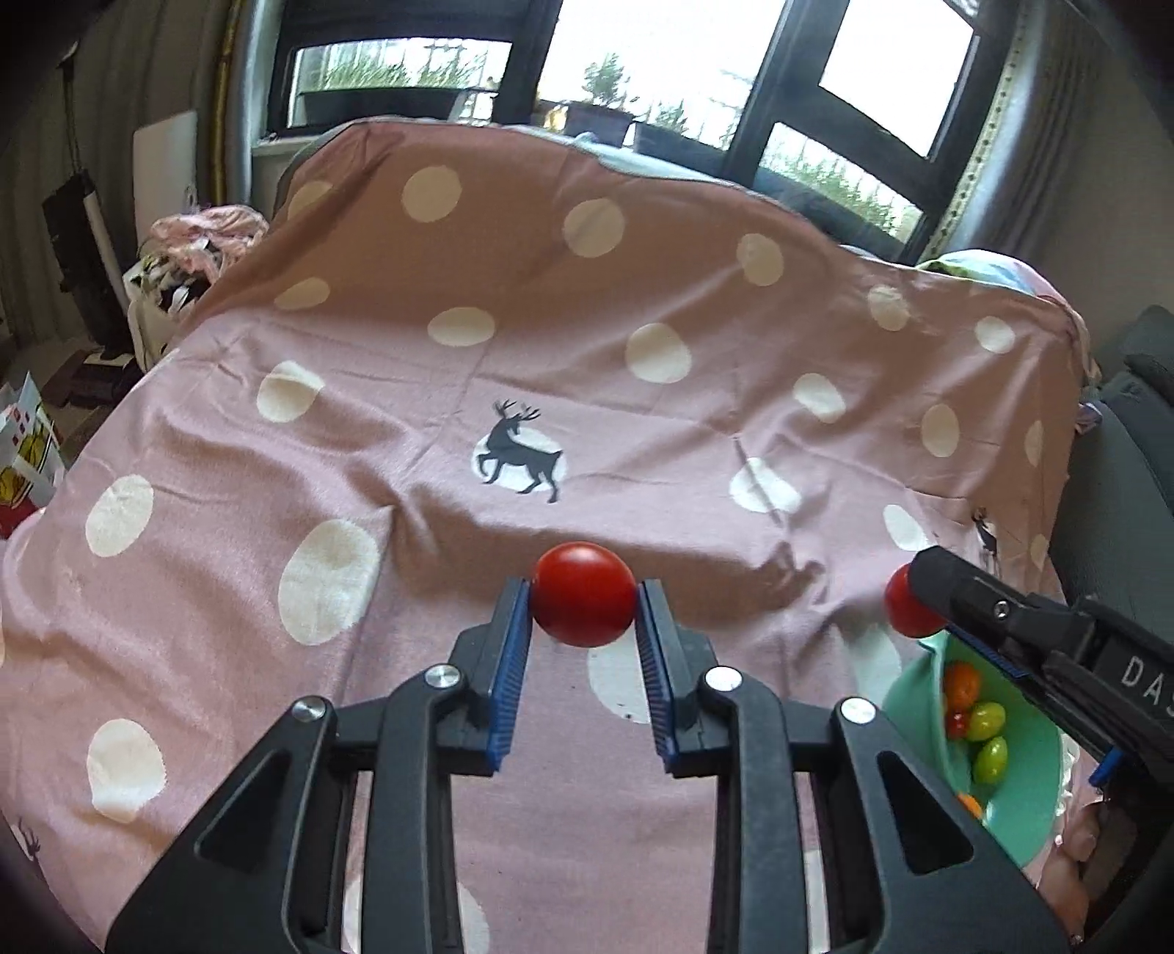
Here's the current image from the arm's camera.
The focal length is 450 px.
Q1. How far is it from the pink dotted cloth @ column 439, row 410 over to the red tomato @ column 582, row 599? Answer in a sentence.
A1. In the real scene, the pink dotted cloth and the red tomato are separated by 0.266 metres, point to point.

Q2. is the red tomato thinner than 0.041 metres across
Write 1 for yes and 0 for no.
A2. 1

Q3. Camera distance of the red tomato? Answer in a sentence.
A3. From where the picture was taken, the red tomato is about 0.108 metres away.

